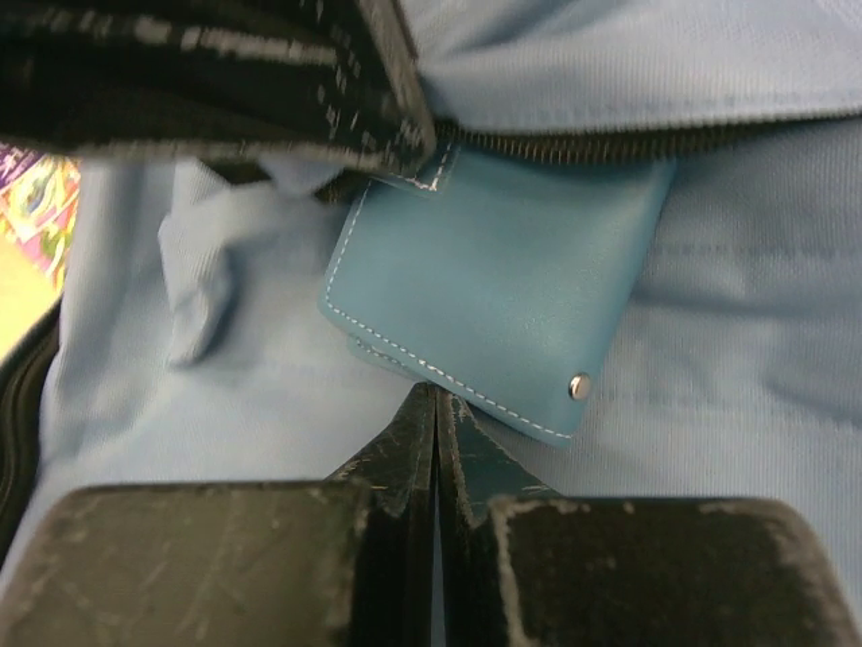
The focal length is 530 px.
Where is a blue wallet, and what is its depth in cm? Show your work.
Location: (482, 272)
Edge pixels: (356, 203), (623, 308)
Size in pixels = sqrt((623 - 356)^2 + (308 - 203)^2) = 287 px
True size ≈ 7.1 cm
Depth = focal length * true size / size in pixels = 530 * 7.1 / 287 = 13.1 cm
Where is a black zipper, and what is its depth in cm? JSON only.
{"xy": [24, 367], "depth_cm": 15.9}
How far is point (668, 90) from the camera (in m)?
0.091
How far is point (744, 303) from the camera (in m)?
0.117
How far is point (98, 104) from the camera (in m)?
0.077
